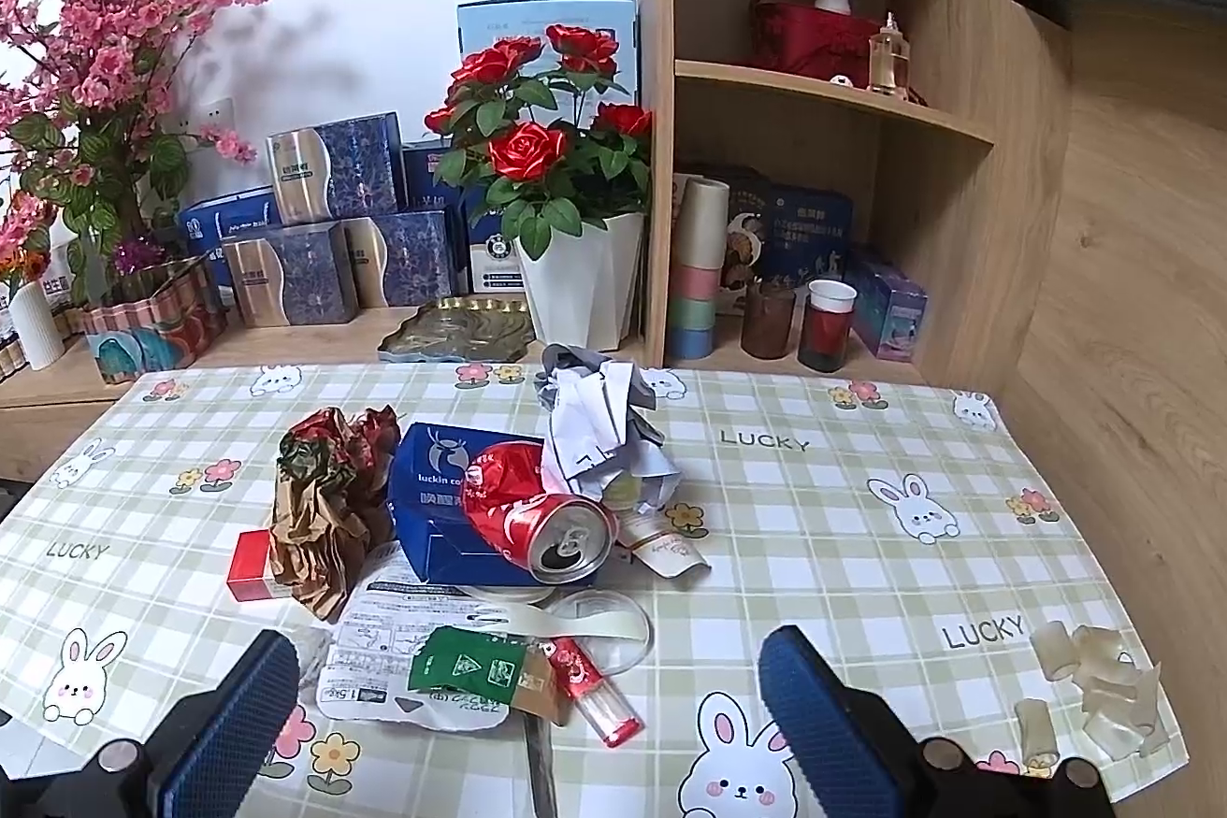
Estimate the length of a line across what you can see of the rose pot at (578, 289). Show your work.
Physical span ≈ 13.7 cm
Edges: (529, 302), (634, 278)
Span in the image = √((634 - 529)² + (302 - 278)²) = 108 px
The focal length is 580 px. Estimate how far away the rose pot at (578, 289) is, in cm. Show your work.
Distance from the camera = focal length · physical span / span in the image = 580 · 13.7 / 108 = 73.6 cm
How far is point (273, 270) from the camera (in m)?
0.842
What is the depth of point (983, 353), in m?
0.587
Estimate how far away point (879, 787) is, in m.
0.063
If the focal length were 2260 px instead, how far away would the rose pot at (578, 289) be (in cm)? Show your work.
Distance from the camera = focal length · physical span / span in the image = 2260 · 13.7 / 108 = 286.7 cm
